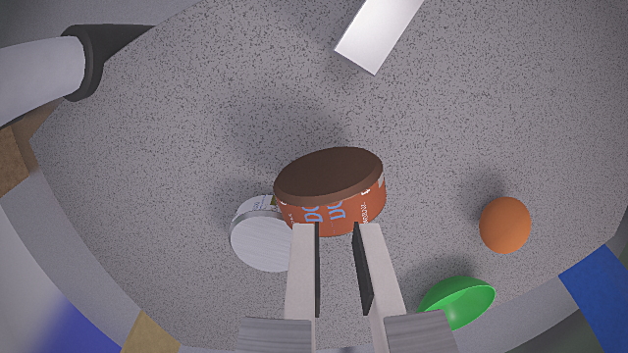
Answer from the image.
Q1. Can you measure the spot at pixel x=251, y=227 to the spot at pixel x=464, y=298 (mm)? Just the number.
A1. 364

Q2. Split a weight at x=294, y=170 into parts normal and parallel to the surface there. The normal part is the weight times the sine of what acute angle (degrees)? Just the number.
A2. 0

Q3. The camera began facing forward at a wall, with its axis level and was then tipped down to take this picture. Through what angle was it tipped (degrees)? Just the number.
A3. 62

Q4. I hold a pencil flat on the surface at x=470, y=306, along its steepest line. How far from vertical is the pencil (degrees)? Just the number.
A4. 34

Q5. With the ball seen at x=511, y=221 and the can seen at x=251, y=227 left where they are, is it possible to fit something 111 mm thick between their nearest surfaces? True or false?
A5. True.

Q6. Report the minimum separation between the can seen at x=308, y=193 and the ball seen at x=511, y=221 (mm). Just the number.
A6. 139

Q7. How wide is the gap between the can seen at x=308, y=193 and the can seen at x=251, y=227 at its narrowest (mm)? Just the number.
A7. 13

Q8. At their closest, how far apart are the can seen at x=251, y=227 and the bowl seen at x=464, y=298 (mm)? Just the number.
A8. 184

